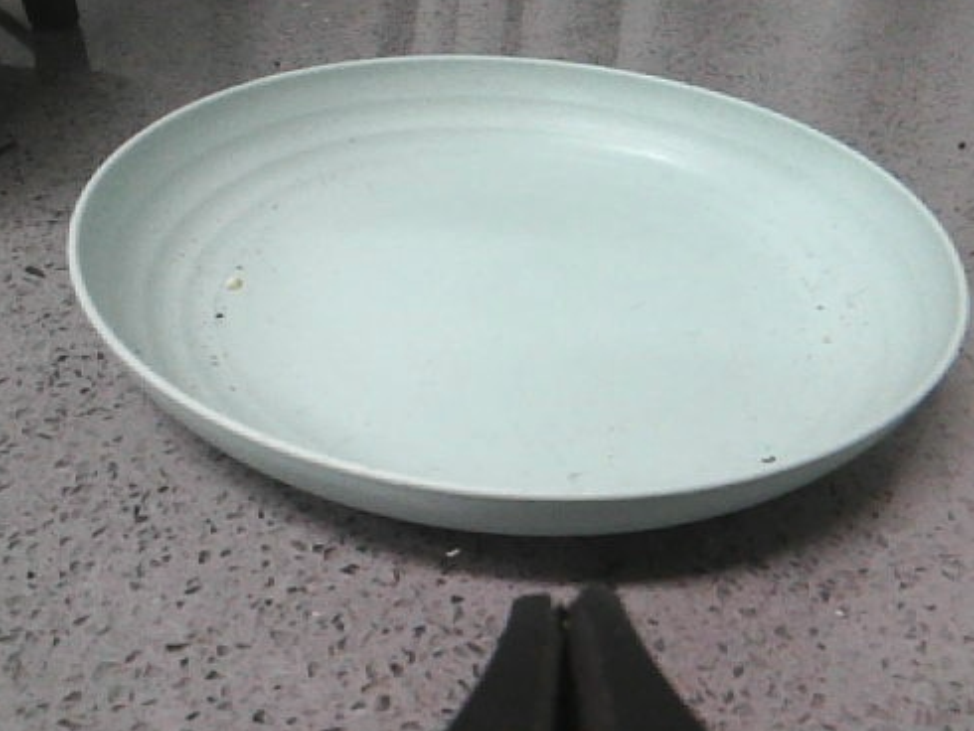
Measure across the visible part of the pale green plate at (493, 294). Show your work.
Real size ~ 18.1 cm
Edges: (72, 259), (962, 333)
Apparent size = sqrt((962 - 72)**2 + (333 - 259)**2) = 893 px
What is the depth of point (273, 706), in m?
0.152
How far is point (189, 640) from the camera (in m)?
0.160
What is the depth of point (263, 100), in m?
0.275
